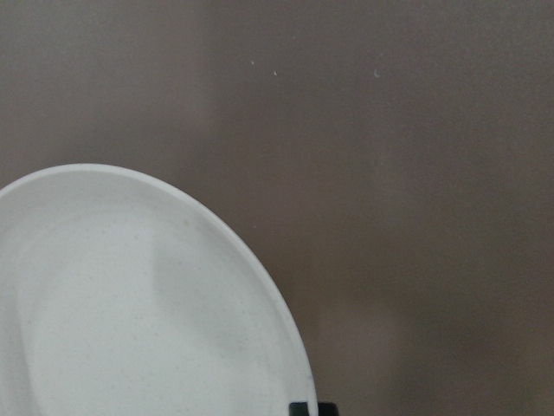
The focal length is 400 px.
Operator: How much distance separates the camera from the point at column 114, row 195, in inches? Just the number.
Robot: 7.3
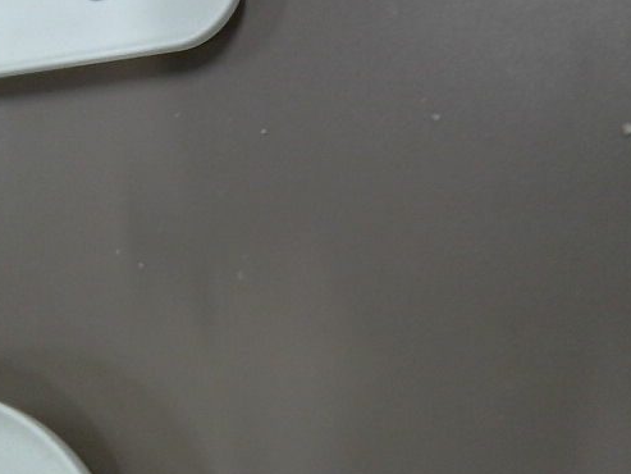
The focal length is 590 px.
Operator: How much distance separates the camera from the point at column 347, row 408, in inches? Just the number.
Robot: 10.3
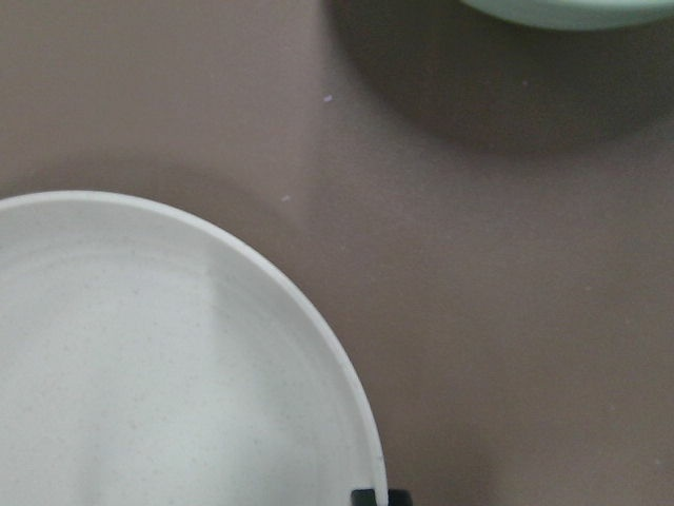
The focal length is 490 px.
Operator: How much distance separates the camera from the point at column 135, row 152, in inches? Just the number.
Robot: 6.8
